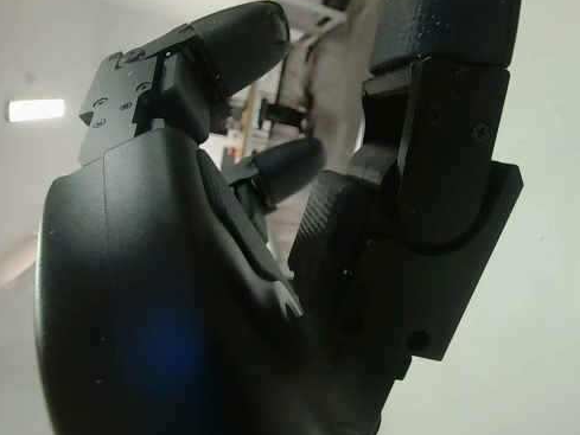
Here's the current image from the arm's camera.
Let me know the depth of the point at (575, 58). In this image, the depth of the point at (575, 58) is roughly 4.4 inches.
Under 10 inches from the camera, the point at (552, 191)? (Y/N) Y.
Seen from the camera, which is farther off, the point at (560, 288) or the point at (533, 95)? Of the point at (560, 288) and the point at (533, 95), the more remote from the camera is the point at (533, 95).
Compare the depth of the point at (6, 332) and the point at (552, 267). Which is farther? Measured from the camera, the farther of the point at (6, 332) and the point at (552, 267) is the point at (6, 332).
What is the depth value of the point at (578, 90)? Looking through the camera, the point at (578, 90) is about 4.3 inches away.
